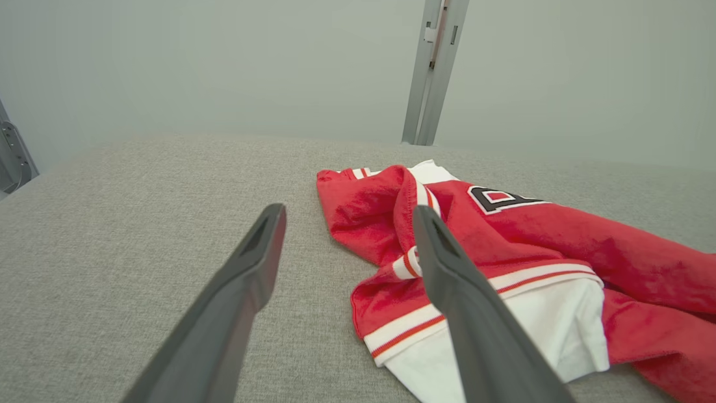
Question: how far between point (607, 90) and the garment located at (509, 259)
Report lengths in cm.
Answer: 73.2 centimeters

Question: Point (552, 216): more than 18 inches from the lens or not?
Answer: no

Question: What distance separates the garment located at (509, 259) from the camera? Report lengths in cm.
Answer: 22.1 centimeters

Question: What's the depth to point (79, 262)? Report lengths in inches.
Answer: 8.8 inches

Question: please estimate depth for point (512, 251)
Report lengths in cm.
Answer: 21.9 centimeters

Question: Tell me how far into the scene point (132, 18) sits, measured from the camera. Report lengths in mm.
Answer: 596 millimeters

